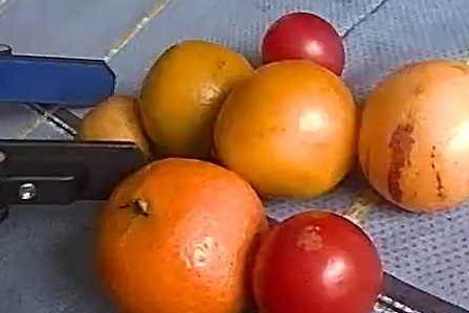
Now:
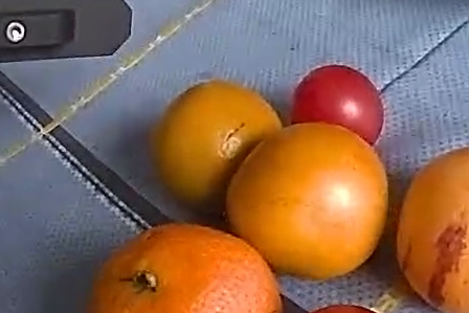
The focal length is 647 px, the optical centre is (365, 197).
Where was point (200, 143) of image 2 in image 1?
[181, 92]
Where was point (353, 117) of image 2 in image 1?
[317, 54]
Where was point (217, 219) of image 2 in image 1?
[204, 154]
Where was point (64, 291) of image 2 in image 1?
[73, 241]
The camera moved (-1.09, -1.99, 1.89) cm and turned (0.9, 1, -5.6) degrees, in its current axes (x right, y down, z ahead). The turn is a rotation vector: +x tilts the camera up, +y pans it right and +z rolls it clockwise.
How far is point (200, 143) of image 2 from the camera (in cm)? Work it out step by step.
Same point in image 1: (181, 92)
Lens distortion: too large to triangulate
Depth ≈ 16.4 cm
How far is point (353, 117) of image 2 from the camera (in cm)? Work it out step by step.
Same point in image 1: (317, 54)
Lens distortion: small
Without the rotation = (317, 54) rotated by (-0.9, -1, 5.6) degrees = (319, 60)
Shift in y = 60 - 117 = -57 px
Pixels from centre = 60 - 197 = -137 px
Depth = (focal length * move down - pixels from centre * move ahead) / shift = (647 * (-1.99) - (-137) * 1.89) / (-57) = (-1287.53 - (-258.93)) / (-57) = -1028.6 / (-57) = 18.0 cm
